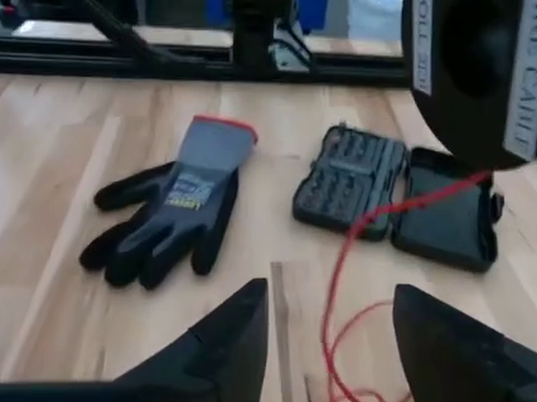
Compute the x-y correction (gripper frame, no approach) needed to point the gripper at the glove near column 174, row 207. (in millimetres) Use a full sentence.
The alignment correction needed for the glove near column 174, row 207 in the gripper's own frame is 118 mm to the left and 53 mm down.
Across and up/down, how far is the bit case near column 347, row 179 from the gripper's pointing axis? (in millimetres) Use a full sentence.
To line the gripper up with the bit case near column 347, row 179 in its own frame, it should move 40 mm to the right and 41 mm down.
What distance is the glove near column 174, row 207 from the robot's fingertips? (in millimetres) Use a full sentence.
The distance separating the glove near column 174, row 207 from the fingertips is 280 mm.
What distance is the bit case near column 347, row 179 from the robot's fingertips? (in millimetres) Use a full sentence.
The distance separating the bit case near column 347, row 179 from the fingertips is 308 mm.
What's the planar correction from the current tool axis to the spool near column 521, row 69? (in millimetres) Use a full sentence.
The alignment correction needed for the spool near column 521, row 69 in the tool frame is 43 mm to the right and 57 mm up.
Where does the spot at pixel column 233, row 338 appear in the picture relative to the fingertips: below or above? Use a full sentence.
In the picture, the spot at pixel column 233, row 338 is below the fingertips.
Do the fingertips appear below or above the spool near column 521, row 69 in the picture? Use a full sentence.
The fingertips appear below the spool near column 521, row 69 in the picture.
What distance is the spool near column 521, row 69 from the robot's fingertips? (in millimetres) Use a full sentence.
The distance separating the spool near column 521, row 69 from the fingertips is 72 mm.
